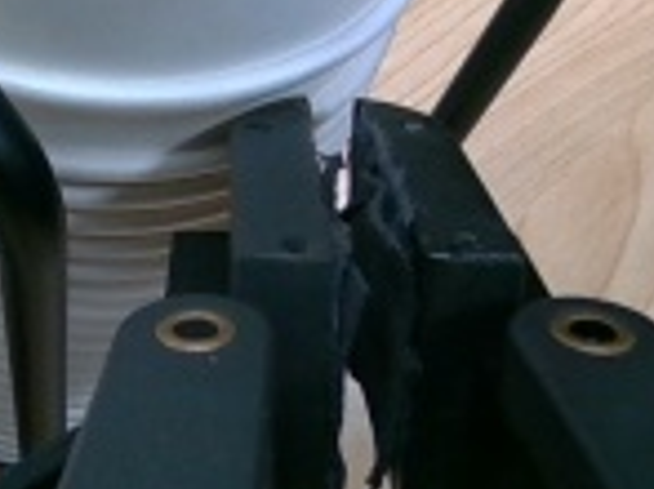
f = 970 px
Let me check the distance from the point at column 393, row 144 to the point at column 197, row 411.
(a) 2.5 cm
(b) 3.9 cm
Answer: (b) 3.9 cm
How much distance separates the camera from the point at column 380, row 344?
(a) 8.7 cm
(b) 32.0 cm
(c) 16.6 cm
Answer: (a) 8.7 cm
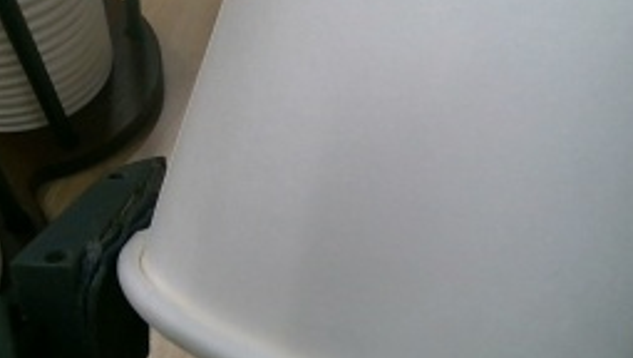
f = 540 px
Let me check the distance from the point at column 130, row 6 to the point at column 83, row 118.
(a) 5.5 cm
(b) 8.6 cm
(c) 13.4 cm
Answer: (a) 5.5 cm
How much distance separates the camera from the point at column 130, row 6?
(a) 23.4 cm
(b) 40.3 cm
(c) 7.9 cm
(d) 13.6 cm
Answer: (a) 23.4 cm
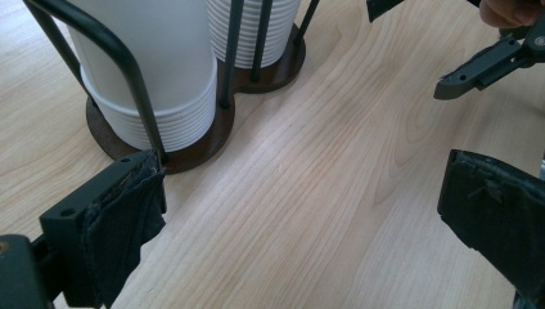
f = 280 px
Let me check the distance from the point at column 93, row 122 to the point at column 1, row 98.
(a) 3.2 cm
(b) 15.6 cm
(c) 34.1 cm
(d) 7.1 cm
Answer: (d) 7.1 cm
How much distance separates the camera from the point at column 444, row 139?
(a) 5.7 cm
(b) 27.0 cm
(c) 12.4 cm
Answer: (b) 27.0 cm
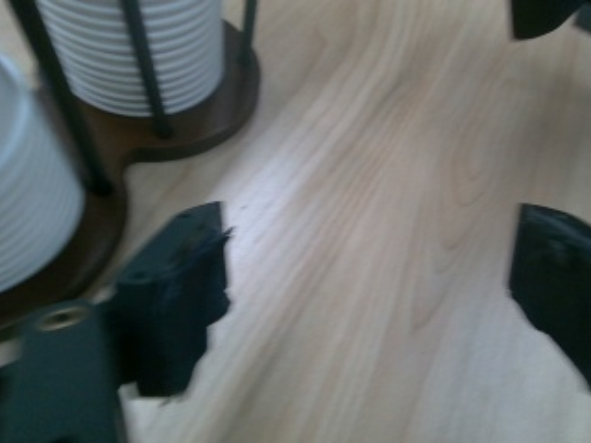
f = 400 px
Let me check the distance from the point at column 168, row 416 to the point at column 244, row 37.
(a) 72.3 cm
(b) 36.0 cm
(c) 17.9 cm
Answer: (c) 17.9 cm
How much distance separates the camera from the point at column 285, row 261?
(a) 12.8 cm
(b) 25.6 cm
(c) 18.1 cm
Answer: (c) 18.1 cm
